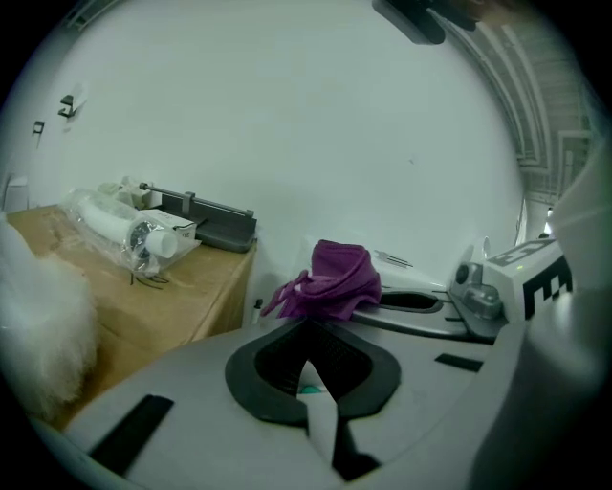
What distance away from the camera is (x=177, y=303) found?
4.37 inches

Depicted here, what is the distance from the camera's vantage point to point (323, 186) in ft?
1.211

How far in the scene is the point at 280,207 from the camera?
367 mm

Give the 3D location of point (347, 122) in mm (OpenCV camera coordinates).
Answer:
(114, -344, 329)

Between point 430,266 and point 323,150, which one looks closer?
point 323,150

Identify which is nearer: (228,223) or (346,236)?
(228,223)

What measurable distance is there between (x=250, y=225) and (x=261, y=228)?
31mm

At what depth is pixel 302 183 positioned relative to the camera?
0.359 m

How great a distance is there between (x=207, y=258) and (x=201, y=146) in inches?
12.12

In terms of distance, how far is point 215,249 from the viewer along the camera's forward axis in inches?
10.54

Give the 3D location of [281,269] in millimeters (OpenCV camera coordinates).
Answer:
(-74, 75, 413)

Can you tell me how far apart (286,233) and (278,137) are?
25.4 centimetres

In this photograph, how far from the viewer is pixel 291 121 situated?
12.18 inches

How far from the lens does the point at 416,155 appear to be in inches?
15.11

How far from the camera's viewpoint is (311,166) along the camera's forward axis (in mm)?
350

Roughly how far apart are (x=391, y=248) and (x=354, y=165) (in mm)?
297

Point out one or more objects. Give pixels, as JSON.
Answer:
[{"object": "purple cloth", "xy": [339, 278]}]

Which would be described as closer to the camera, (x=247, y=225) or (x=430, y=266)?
(x=247, y=225)
